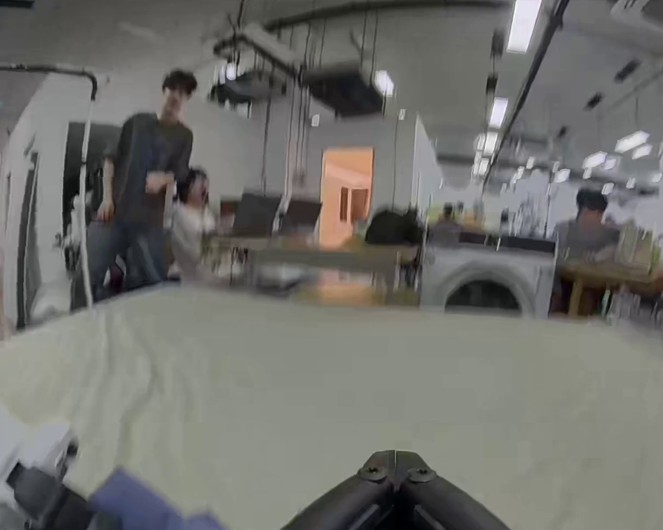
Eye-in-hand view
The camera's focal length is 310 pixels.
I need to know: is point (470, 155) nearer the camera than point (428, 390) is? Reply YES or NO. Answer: NO
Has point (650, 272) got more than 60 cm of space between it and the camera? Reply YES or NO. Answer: YES
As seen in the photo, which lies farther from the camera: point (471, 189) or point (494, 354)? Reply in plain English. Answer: Checking point (471, 189) against point (494, 354), the farther from the camera turns out to be point (471, 189).
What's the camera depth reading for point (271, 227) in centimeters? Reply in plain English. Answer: Along the camera's viewing axis, point (271, 227) is 158.0 cm out.
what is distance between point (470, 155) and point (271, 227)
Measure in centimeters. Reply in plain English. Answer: The direct distance between point (470, 155) and point (271, 227) works out to 643.9 cm.
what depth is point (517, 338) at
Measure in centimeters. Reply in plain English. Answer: Point (517, 338) has a depth from the camera of 75.0 cm.
